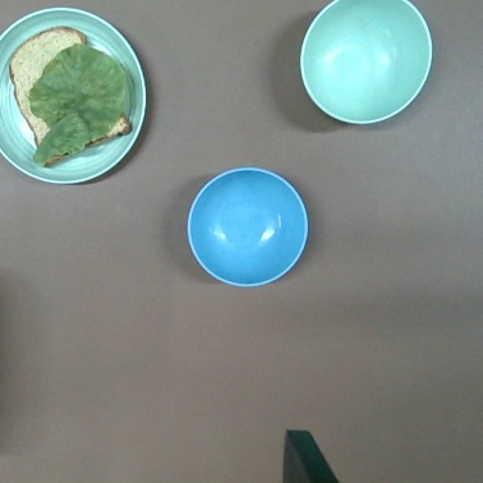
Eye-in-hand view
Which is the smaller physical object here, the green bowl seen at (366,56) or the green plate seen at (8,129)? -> the green bowl
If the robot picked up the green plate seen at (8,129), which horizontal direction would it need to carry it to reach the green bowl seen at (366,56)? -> right
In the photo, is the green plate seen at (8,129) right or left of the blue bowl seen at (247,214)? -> left
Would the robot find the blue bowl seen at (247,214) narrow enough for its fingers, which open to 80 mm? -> no
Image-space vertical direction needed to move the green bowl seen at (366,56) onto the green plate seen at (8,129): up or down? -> down
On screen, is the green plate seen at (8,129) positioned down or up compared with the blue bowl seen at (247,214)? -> up
